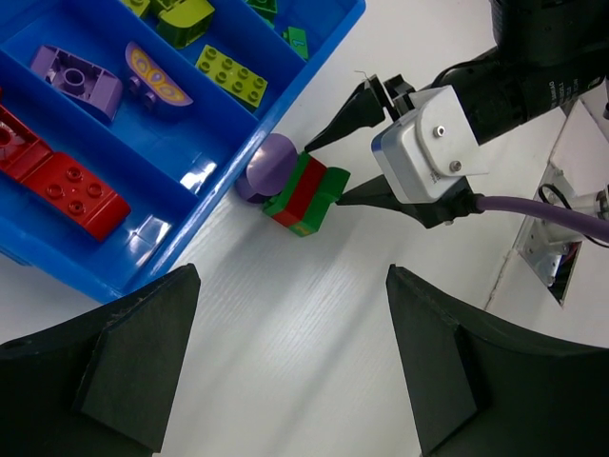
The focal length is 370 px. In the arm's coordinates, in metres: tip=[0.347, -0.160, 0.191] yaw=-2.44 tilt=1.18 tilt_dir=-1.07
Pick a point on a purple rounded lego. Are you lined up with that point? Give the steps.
Purple rounded lego: at (265, 176)
Where the gripper would land if it went straight down: (201, 303)
Offset right in the image ≈ 0.042 m
Offset up in the image ≈ 0.109 m
Image right, in the arm's axes = (cos(yaw), sin(yaw)) = (cos(-2.44), sin(-2.44)) = (-0.764, -0.645)
Image up, in the arm's axes = (-sin(yaw), cos(yaw)) = (0.645, -0.764)
Move = offset right · image right + offset up · image up = 0.042 · (-0.764, -0.645) + 0.109 · (0.645, -0.764) = (0.038, -0.110) m
Goal = tip + move = (0.347, -0.160) + (0.038, -0.110) = (0.385, -0.270) m
Length of the move = √(0.038² + (-0.110)²) = 0.116 m
Lined up (within 0.02 m)? 0.116 ≥ 0.02, so no
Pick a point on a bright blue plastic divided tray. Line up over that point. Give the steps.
Bright blue plastic divided tray: at (124, 156)
Where the gripper would land if it went straight down: (201, 303)
Offset right in the image ≈ -0.070 m
Offset up in the image ≈ 0.096 m
Image right, in the arm's axes = (cos(yaw), sin(yaw)) = (cos(-2.44), sin(-2.44)) = (-0.764, -0.645)
Image up, in the arm's axes = (-sin(yaw), cos(yaw)) = (0.645, -0.764)
Move = offset right · image right + offset up · image up = -0.070 · (-0.764, -0.645) + 0.096 · (0.645, -0.764) = (0.115, -0.028) m
Goal = tip + move = (0.347, -0.160) + (0.115, -0.028) = (0.462, -0.188) m
Length of the move = √(0.115² + (-0.028)²) = 0.118 m
Lined up to begin with (within 0.02 m)? 0.118 ≥ 0.02, so no
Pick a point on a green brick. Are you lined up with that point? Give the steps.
Green brick: at (242, 83)
Where the gripper would land if it went straight down: (201, 303)
Offset right in the image ≈ 0.016 m
Offset up in the image ≈ 0.192 m
Image right, in the arm's axes = (cos(yaw), sin(yaw)) = (cos(-2.44), sin(-2.44)) = (-0.764, -0.645)
Image up, in the arm's axes = (-sin(yaw), cos(yaw)) = (0.645, -0.764)
Move = offset right · image right + offset up · image up = 0.016 · (-0.764, -0.645) + 0.192 · (0.645, -0.764) = (0.112, -0.157) m
Goal = tip + move = (0.347, -0.160) + (0.112, -0.157) = (0.459, -0.317) m
Length of the move = √(0.112² + (-0.157)²) = 0.193 m
Lined up (within 0.02 m)? 0.193 ≥ 0.02, so no
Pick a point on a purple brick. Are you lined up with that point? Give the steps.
Purple brick: at (88, 83)
Where the gripper would land if it went straight down: (201, 303)
Offset right in the image ≈ -0.102 m
Offset up in the image ≈ 0.160 m
Image right, in the arm's axes = (cos(yaw), sin(yaw)) = (cos(-2.44), sin(-2.44)) = (-0.764, -0.645)
Image up, in the arm's axes = (-sin(yaw), cos(yaw)) = (0.645, -0.764)
Move = offset right · image right + offset up · image up = -0.102 · (-0.764, -0.645) + 0.160 · (0.645, -0.764) = (0.181, -0.056) m
Goal = tip + move = (0.347, -0.160) + (0.181, -0.056) = (0.528, -0.216) m
Length of the move = √(0.181² + (-0.056)²) = 0.189 m
Lined up (within 0.02 m)? 0.189 ≥ 0.02, so no
